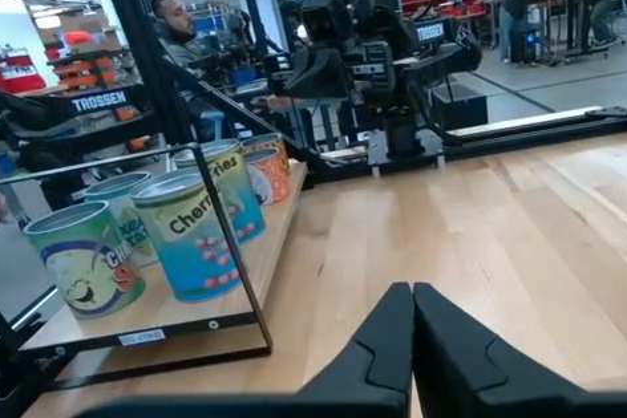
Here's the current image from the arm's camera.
true length of the can at column 83, row 247	10.4 cm
distance camera to the shelf board at column 157, row 311	36.5 cm
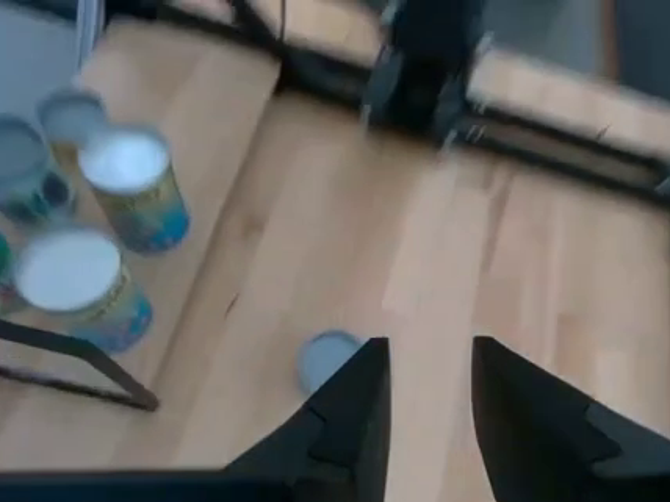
distance camera to the can at column 126, row 166	39.3 cm
